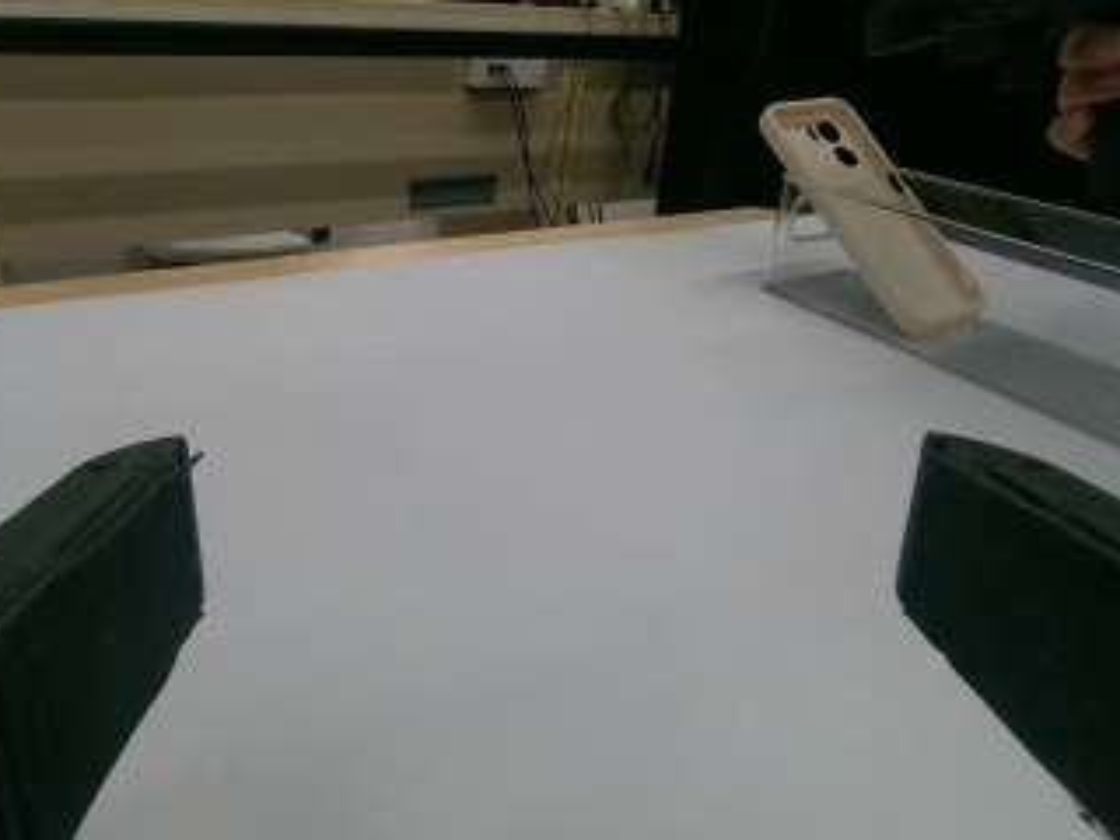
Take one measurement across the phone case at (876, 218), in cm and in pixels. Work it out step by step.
Physical span ≈ 17.1 cm
Opposite edges: (794, 103), (952, 326)
Span in the image = √((952 - 794)² + (326 - 103)²) = 273 px
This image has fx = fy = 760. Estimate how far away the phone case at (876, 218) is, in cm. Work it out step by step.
Distance = focal length · physical span / span in the image = 760 · 17.1 / 273 = 47.6 cm
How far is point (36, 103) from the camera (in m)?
1.24
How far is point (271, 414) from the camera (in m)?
0.32
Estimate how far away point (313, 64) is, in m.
1.40
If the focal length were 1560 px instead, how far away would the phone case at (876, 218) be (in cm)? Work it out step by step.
Distance = focal length · physical span / span in the image = 1560 · 17.1 / 273 = 97.7 cm
